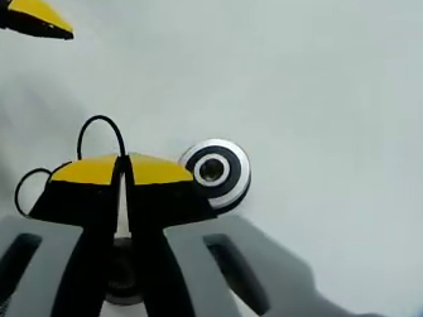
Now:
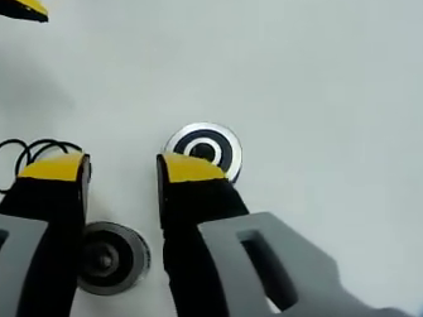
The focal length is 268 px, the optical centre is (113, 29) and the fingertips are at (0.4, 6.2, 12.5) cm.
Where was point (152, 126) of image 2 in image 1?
[166, 145]
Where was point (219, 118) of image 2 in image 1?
[227, 133]
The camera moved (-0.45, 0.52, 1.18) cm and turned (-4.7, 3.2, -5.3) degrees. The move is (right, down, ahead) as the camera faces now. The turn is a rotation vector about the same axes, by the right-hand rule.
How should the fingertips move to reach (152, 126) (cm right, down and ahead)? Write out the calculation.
Match in image 1: (166, 145)
Lens distortion: too large to triangulate
Depth by eye: about 16.2 cm
Right of the camera: about 2.5 cm
Down from the camera: about 6.2 cm
Offset = (right, down, depth) - fingertips = (2.5, 6.2, 16.2) - (0.4, 6.2, 12.5) = (2.1, 0.0, 3.7) cm
Between the fingers? no
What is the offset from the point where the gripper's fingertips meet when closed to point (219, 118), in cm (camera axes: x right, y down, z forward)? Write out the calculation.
Match in image 1: (227, 133)
Lens distortion: too large to triangulate
Depth by eye: about 15.1 cm
Right of the camera: about 6.6 cm
Down from the camera: about 5.5 cm
Offset = (right, down, depth) - fingertips = (6.6, 5.5, 15.1) - (0.4, 6.2, 12.5) = (6.2, -0.7, 2.6) cm
Between the fingers? no
